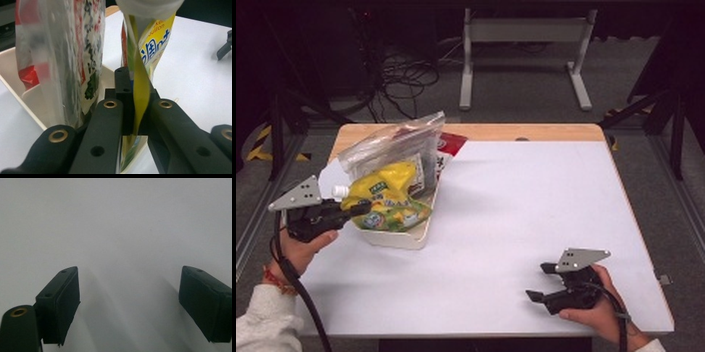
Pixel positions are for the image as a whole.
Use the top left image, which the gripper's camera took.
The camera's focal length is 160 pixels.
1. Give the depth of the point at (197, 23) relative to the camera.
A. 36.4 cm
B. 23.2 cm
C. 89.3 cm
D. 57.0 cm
D
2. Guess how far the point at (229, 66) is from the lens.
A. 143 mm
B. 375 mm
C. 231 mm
B
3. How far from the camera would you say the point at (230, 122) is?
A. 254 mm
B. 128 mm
A
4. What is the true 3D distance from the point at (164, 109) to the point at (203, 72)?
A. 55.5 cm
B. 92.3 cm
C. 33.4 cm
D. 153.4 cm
C
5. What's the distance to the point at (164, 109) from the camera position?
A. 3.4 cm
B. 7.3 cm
B
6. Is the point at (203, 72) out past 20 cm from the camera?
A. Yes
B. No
A
